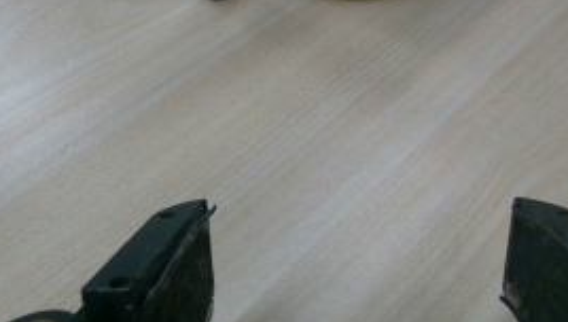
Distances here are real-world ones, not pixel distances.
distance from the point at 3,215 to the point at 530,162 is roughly 16.7 cm
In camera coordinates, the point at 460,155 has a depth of 14.6 cm.
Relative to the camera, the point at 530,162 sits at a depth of 14.2 cm.
